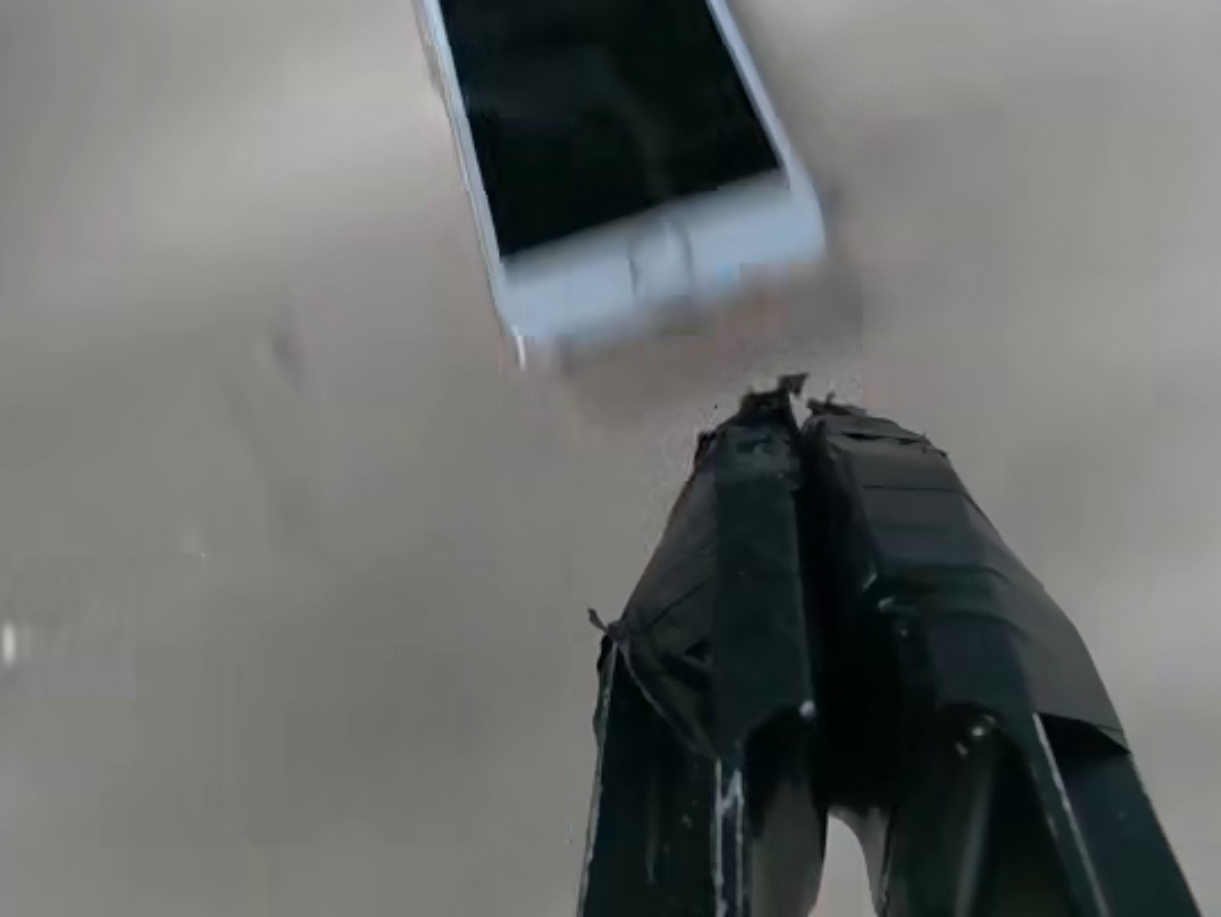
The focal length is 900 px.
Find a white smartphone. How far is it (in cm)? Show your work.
Position in the image: (638, 180)
Endpoints: (449, 114), (741, 36)
Size in the image = √((741 - 449)² + (114 - 36)²) = 302 px
Physical size ≈ 6.1 cm
Depth = focal length × physical size / size in the image = 900 × 6.1 / 302 = 18.2 cm
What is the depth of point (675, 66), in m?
0.179
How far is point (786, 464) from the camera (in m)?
0.081
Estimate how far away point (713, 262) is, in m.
0.165
